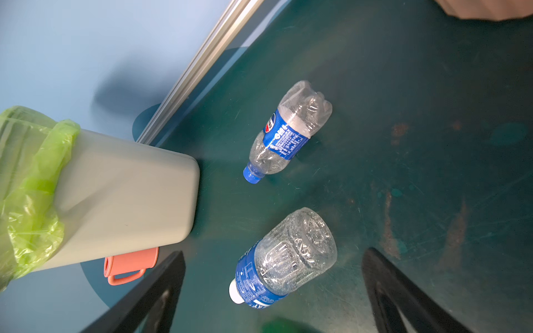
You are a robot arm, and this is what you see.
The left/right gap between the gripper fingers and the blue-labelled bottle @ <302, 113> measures 4 centimetres right.
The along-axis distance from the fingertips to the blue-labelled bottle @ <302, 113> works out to 15 centimetres.
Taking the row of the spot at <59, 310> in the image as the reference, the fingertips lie above it.
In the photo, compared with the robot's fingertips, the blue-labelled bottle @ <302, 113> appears higher.
